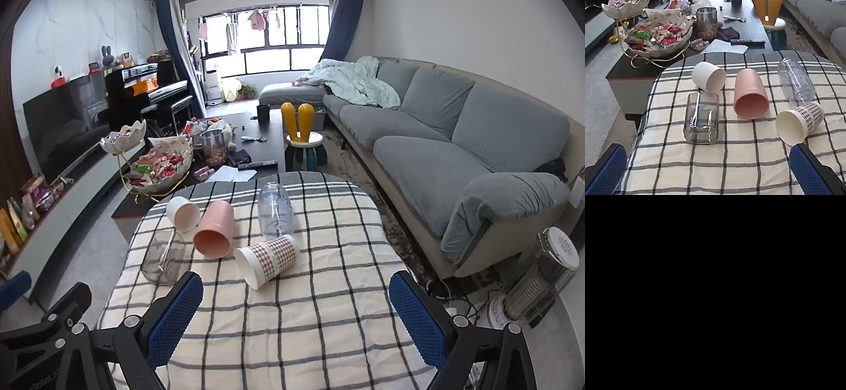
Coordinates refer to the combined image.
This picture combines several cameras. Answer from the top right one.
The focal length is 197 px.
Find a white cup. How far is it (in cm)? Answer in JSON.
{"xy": [709, 77], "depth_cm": 44.9}
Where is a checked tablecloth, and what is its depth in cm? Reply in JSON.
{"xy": [726, 192], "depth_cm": 29.9}
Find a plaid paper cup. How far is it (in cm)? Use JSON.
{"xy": [800, 122], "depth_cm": 32.2}
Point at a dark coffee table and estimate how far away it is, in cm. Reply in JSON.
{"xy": [742, 26], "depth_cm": 104.4}
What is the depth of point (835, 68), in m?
0.539
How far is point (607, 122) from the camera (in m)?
1.109
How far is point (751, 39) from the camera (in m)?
0.877
